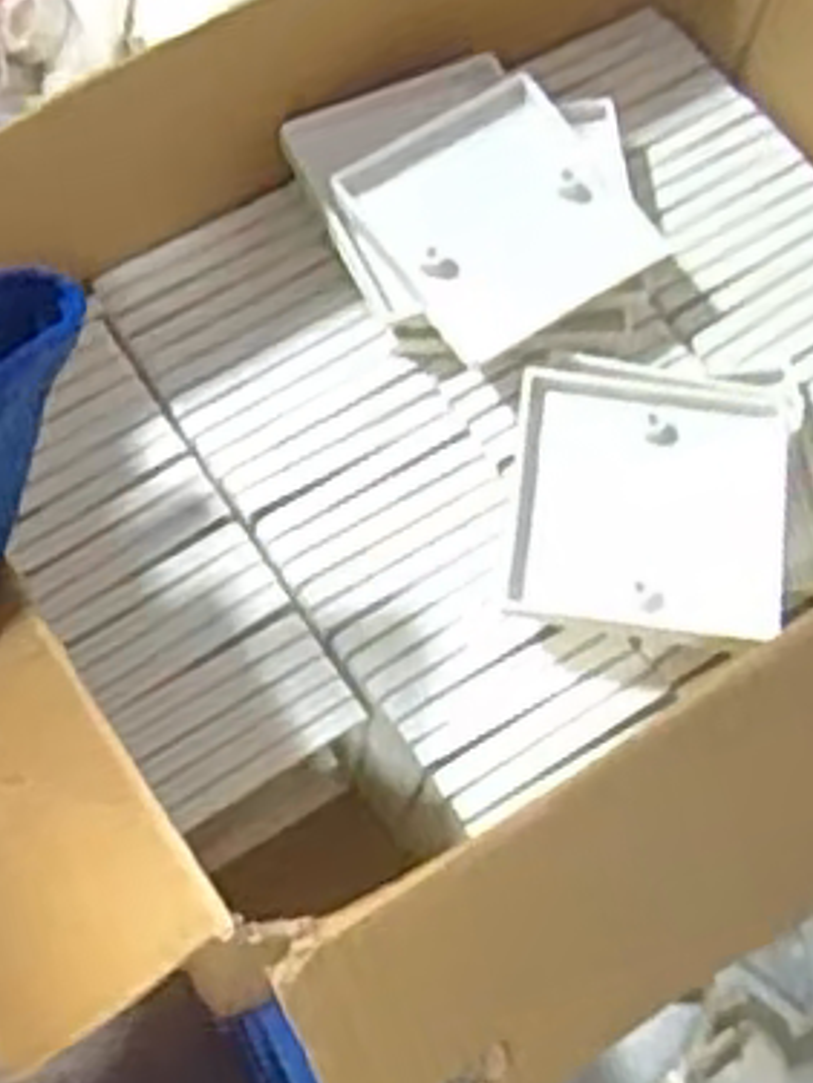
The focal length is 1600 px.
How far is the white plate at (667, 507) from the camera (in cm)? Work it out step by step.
Edges: (512, 507), (789, 507)
Real span ≈ 9.0 cm
Apparent span = 789 − 512 = 277 px
Distance = focal length × real span ÷ apparent span = 1600 × 9.0 ÷ 277 = 52.0 cm
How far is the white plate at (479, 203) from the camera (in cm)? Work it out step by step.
Edges: (394, 276), (607, 148)
Real span ≈ 8.6 cm
Apparent span = √((607 − 394)² + (276 − 148)²) = 249 px
Distance = focal length × real span ÷ apparent span = 1600 × 8.6 ÷ 249 = 55.3 cm
